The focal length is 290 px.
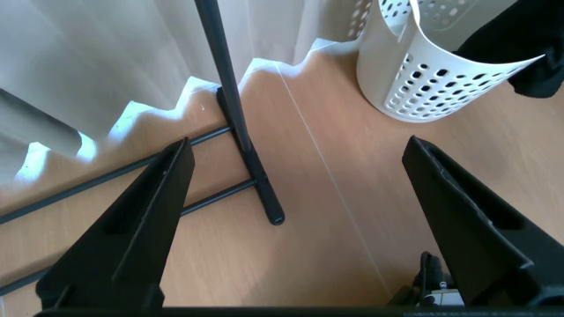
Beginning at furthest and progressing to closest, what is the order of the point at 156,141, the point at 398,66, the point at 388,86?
the point at 156,141, the point at 388,86, the point at 398,66

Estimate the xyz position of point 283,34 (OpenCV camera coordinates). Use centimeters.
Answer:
(1.0, -31.1, 72.3)

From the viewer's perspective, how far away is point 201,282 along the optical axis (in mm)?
685

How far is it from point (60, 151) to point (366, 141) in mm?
781

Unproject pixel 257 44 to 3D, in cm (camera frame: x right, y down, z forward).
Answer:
(-5.8, -31.0, 78.2)

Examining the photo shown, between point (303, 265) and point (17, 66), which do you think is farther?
point (303, 265)

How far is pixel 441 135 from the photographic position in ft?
2.65

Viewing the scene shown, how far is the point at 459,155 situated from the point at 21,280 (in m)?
1.15

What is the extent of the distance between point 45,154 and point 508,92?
1.33m

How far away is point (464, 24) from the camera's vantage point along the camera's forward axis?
0.80 m

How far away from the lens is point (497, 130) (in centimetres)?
81.3

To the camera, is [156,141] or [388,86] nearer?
[388,86]

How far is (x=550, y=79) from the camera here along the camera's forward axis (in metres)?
0.53

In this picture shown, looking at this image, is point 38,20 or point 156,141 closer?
point 38,20

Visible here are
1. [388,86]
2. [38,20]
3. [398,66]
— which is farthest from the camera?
[388,86]

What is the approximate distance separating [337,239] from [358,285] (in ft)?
0.39

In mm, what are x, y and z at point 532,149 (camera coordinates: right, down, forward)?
(708, -26, 797)

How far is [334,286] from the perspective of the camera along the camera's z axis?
68.6 centimetres

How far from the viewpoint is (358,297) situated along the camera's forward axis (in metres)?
0.68

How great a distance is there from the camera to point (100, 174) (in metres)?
0.76

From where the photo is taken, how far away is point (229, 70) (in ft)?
1.32

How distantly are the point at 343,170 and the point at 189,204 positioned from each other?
409 millimetres

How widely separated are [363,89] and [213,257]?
598 mm
